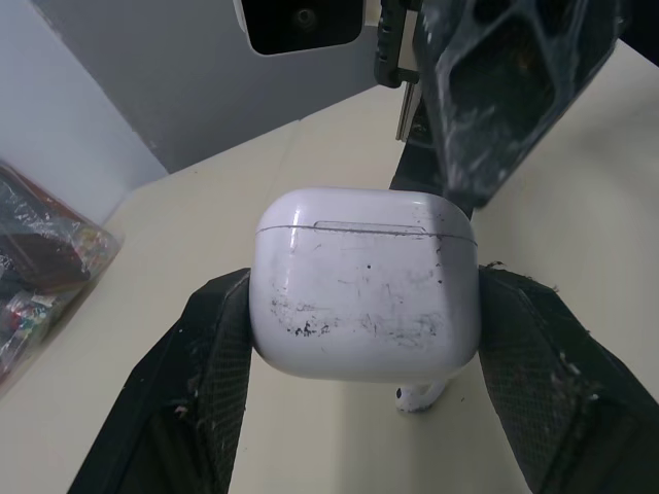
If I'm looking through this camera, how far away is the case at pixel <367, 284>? 8.2 centimeters
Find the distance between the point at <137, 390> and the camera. 6.1 centimeters
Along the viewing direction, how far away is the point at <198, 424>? 6.0 centimeters
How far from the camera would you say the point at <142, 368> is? 6.4 centimeters
